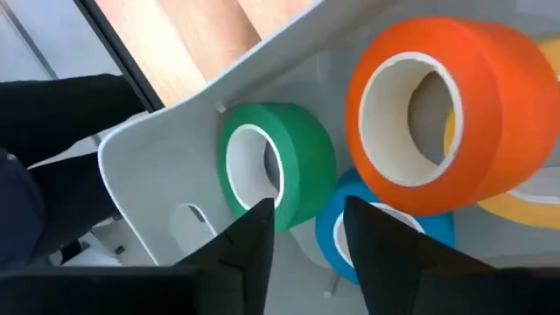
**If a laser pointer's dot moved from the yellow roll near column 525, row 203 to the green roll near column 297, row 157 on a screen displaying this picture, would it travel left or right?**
left

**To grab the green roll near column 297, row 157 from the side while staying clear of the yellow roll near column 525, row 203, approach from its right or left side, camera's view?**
left

